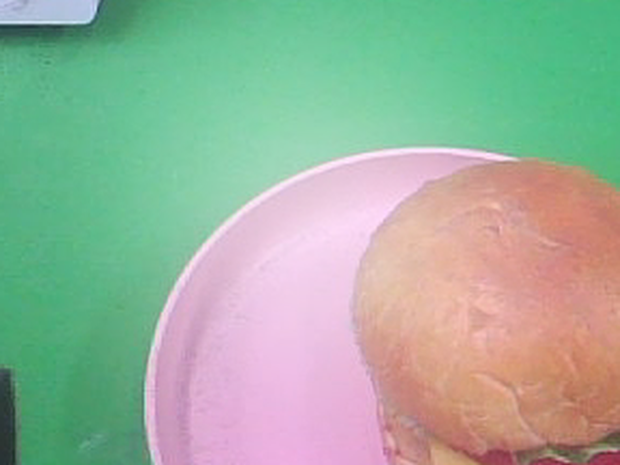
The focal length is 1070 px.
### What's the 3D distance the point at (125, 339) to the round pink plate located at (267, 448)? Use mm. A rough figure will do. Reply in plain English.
Just about 78 mm.

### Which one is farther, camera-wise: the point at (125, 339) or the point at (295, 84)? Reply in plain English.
Probably the point at (295, 84).

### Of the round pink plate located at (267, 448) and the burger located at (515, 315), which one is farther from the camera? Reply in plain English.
The more distant is the round pink plate.

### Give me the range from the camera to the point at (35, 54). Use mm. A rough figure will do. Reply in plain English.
About 539 mm.

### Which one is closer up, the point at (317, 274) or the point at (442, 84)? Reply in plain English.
The point at (317, 274) is closer.

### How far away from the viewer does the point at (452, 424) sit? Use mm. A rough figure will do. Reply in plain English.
Around 323 mm.

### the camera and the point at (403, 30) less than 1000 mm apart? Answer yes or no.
yes

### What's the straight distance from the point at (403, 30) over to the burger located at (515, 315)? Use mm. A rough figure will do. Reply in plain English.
About 261 mm.

